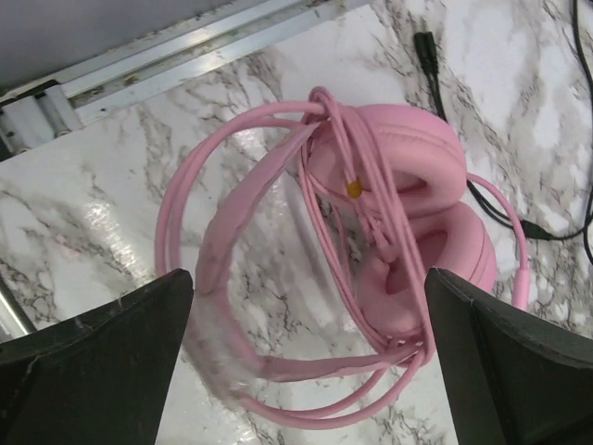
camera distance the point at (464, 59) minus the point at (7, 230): 50 mm
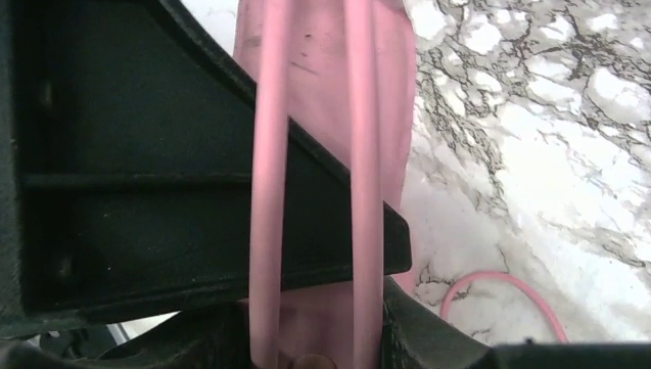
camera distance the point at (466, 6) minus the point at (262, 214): 226 mm
